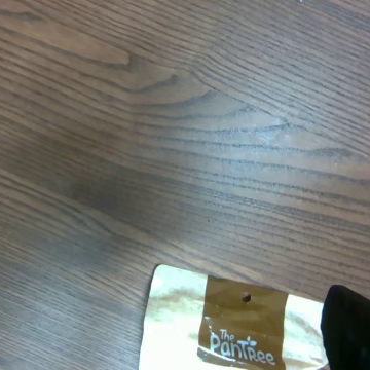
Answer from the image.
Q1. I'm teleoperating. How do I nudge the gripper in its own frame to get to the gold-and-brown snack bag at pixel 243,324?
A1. Right 8.6 cm, down 15.6 cm, forward 13.0 cm

